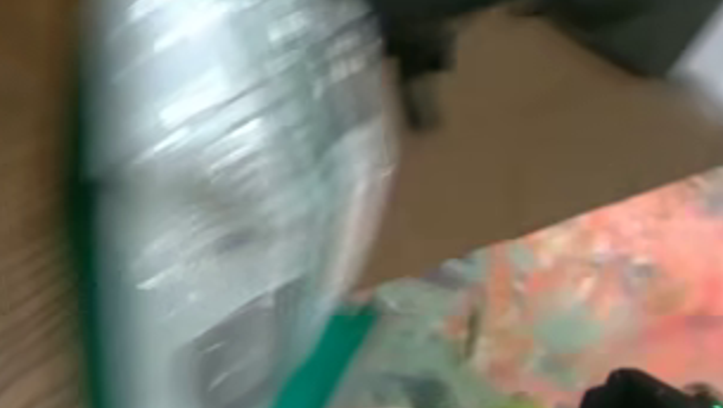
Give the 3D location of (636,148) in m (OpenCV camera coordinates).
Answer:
(0.260, -0.056, 0.793)

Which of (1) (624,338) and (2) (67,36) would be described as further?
(1) (624,338)

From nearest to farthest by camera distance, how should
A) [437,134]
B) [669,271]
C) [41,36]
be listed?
1. [41,36]
2. [437,134]
3. [669,271]

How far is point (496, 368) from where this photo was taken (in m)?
2.307

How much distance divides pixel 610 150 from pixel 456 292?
60.26 inches

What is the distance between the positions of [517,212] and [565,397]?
1547mm

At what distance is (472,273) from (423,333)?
0.245 metres

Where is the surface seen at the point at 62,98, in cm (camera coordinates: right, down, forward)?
(-18.3, -6.4, 44.7)

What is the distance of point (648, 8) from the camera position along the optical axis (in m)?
0.288

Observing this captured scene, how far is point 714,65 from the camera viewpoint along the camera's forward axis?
0.975ft

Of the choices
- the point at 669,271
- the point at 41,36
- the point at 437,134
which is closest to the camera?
the point at 41,36

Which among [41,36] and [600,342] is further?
[600,342]

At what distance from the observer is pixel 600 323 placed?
7.073 feet

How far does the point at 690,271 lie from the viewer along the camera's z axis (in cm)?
202.6

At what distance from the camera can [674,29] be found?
292mm

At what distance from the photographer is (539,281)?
2.200 meters

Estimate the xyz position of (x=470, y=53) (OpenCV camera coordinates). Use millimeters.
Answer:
(105, -150, 782)

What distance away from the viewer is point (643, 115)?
781mm

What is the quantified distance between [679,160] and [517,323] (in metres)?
1.512

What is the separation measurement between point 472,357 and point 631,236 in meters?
0.567

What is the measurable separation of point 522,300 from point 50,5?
1.913m

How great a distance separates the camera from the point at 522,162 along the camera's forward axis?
2.670 ft
